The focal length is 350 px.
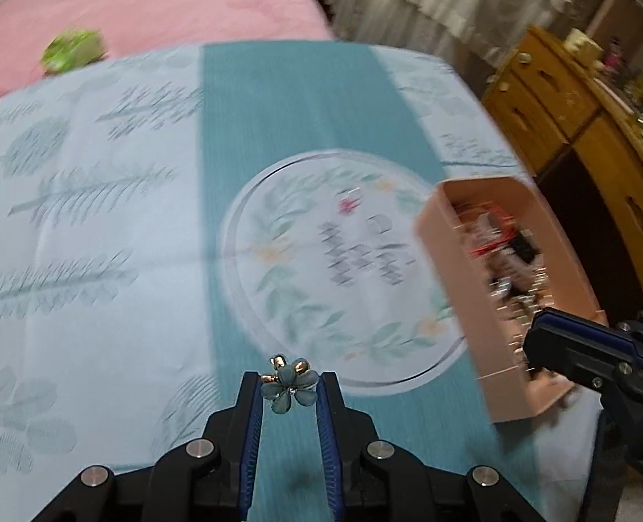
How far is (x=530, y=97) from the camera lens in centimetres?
78.5

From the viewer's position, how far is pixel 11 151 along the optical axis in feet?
0.794

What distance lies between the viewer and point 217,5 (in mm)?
693

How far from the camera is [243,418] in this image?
0.091 metres

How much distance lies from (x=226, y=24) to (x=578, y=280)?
80.0cm

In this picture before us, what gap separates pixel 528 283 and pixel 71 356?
1.096 ft

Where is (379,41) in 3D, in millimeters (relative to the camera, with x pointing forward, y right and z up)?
(1285, 279, 965)

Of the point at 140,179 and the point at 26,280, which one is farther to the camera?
the point at 140,179

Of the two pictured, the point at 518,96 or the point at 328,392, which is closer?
the point at 328,392

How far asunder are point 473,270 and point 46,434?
30.4 centimetres

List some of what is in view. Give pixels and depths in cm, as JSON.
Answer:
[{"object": "tablecloth", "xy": [72, 264], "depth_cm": 20.5}]

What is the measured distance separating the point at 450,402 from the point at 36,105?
52.1 centimetres

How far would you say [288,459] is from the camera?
0.588 ft

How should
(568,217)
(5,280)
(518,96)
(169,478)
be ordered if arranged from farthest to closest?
(568,217) > (518,96) > (5,280) > (169,478)

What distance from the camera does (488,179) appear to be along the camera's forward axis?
0.875ft

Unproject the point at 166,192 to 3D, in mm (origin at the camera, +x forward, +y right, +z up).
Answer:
(248, -119, 56)

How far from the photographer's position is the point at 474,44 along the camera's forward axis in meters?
0.878

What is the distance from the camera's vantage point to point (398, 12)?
1.116 meters
